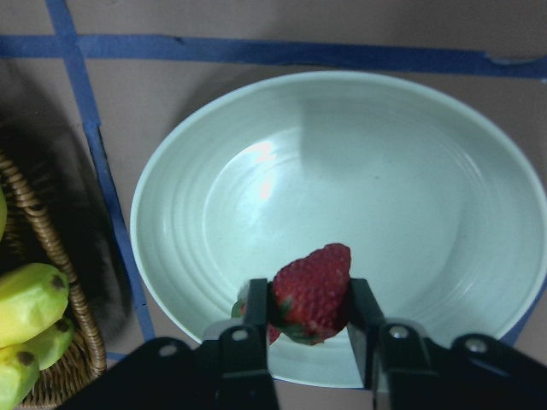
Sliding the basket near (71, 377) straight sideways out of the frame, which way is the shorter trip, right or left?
Left.
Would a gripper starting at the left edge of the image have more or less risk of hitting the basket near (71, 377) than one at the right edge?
More.
